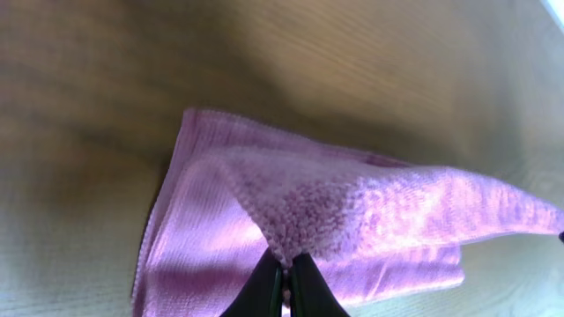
- How far do you reckon the spot at [359, 77] is from the spot at [195, 187]?
A) 9 inches
B) 6 inches
C) 12 inches
D) 17 inches
- B
- Could you estimate how far the spot at [195, 187] is from the camera?
A) 14 inches
B) 9 inches
C) 6 inches
D) 21 inches
- C
- Checking: how far is the spot at [7, 166] from the spot at [280, 261]?
A) 10 inches
B) 6 inches
C) 4 inches
- C
- Has the spot at [270, 283] got more than 1 inch of space between it and the camera?
A) Yes
B) No
- A
- Which one's further back, the spot at [280, 261] or the spot at [121, 120]?
A) the spot at [121, 120]
B) the spot at [280, 261]
- A
- Give me the direct distance from the spot at [121, 120] to the spot at [270, 283].
A) 4 inches
B) 15 inches
C) 8 inches
D) 30 inches
- A
